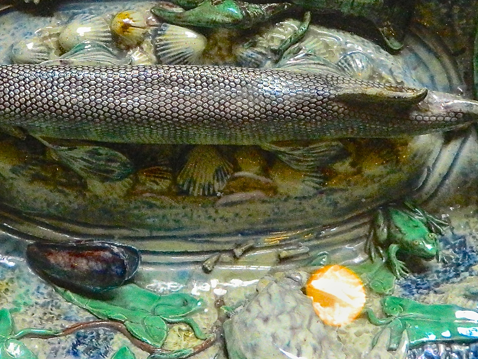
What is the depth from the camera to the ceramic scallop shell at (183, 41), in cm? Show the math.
Edges: (154, 42), (206, 42)
Physical size across the view ≈ 2.9 cm
Size in pixels = 206 − 154 = 52 px
Focal length ≈ 880 px
Depth = focal length × physical size ÷ size in pixels = 880 × 2.9 ÷ 52 = 49.1 cm
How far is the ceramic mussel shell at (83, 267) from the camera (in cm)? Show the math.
Edges: (28, 261), (140, 261)
Physical size across the view ≈ 5.8 cm
Size in pixels = 140 − 28 = 112 px
Depth = focal length × physical size ÷ size in pixels = 880 × 5.8 ÷ 112 = 45.6 cm
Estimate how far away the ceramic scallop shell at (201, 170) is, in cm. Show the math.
Edges: (179, 171), (233, 171)
Physical size across the view ≈ 3.1 cm
Size in pixels = 233 − 179 = 54 px
Depth = focal length × physical size ÷ size in pixels = 880 × 3.1 ÷ 54 = 50.5 cm
